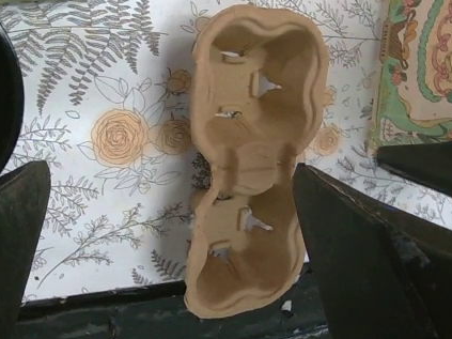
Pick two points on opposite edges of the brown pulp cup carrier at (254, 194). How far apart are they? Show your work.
True span ≈ 21.1 cm
Endpoints: (249, 309), (263, 8)
Apparent span = √((263 - 249)² + (309 - 8)²) = 301 px
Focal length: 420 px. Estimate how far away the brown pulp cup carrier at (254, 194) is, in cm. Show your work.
Distance from the camera = focal length × true span / apparent span = 420 × 21.1 / 301 = 29.4 cm
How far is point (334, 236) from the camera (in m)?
0.112
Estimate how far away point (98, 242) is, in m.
0.294
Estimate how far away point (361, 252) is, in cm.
9.6
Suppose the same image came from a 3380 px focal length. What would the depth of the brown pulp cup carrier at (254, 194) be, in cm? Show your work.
Distance from the camera = focal length × true span / apparent span = 3380 × 21.1 / 301 = 236.9 cm
